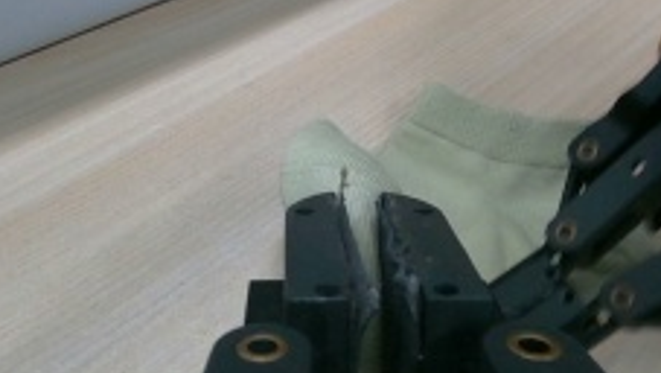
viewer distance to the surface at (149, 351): 6.6 inches
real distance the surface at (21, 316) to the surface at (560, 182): 7.2 inches
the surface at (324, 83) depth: 9.4 inches
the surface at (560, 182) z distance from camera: 9.1 inches
